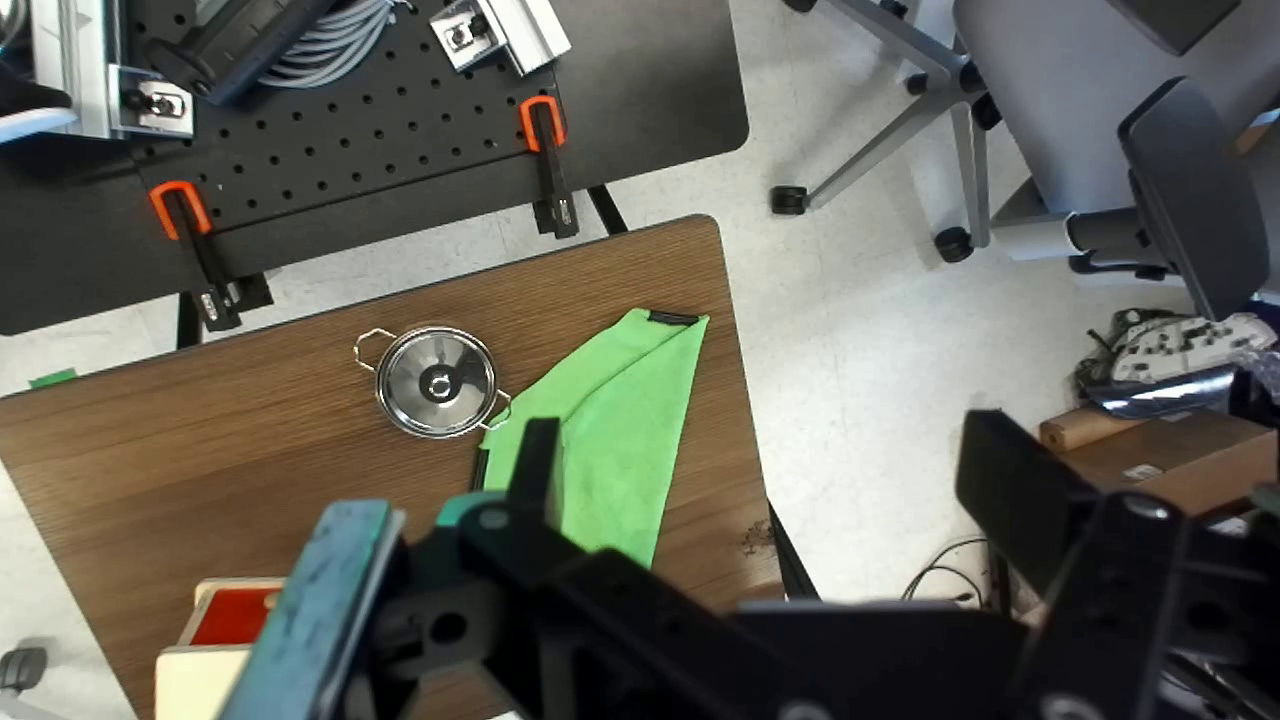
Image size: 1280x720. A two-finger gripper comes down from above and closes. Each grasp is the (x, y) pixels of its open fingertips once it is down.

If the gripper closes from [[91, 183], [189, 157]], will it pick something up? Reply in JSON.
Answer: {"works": false, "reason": "misses"}

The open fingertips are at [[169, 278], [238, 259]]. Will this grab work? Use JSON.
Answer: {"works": true}

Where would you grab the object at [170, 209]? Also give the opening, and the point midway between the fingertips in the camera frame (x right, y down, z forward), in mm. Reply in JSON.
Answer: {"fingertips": [[175, 264], [225, 251]], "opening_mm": 35, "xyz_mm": [-324, -77, 541]}

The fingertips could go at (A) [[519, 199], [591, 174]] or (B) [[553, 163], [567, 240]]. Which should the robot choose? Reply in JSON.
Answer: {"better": "A", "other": "finger_hits_object"}

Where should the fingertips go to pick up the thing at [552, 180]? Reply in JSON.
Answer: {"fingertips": [[527, 175], [570, 165]]}

